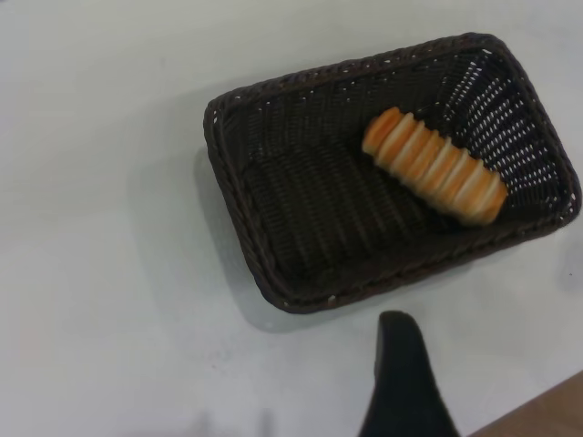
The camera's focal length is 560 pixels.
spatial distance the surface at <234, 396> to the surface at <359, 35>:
41.5 centimetres.
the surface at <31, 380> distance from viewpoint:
45.9 centimetres.
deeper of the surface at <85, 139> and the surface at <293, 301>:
The surface at <85, 139>.
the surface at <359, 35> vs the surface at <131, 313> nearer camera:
The surface at <131, 313>.
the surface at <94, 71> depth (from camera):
56.7 centimetres.
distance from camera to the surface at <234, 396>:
48.1 centimetres.
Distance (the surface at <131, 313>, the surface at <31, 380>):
9.2 centimetres.
